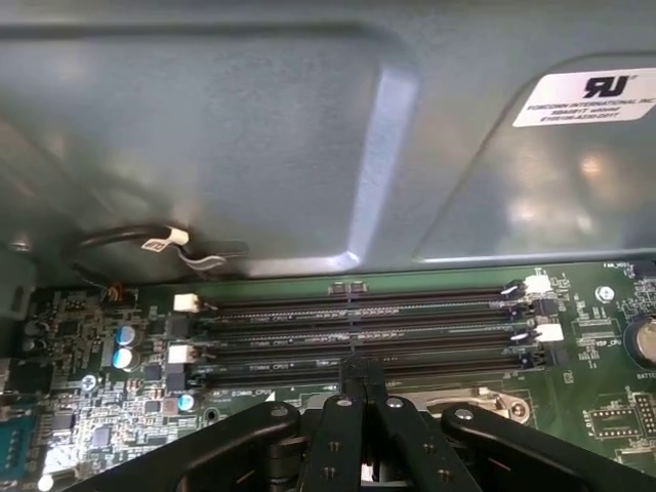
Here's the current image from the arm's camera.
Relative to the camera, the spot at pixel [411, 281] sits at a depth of 7.2 inches.
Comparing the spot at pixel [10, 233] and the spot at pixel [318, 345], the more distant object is the spot at pixel [318, 345].
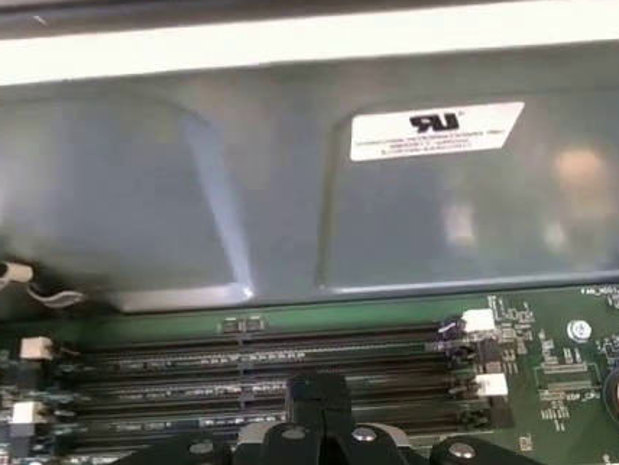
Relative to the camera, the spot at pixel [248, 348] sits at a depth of 7.9 inches.
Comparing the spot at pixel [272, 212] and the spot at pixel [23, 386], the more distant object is the spot at pixel [23, 386].
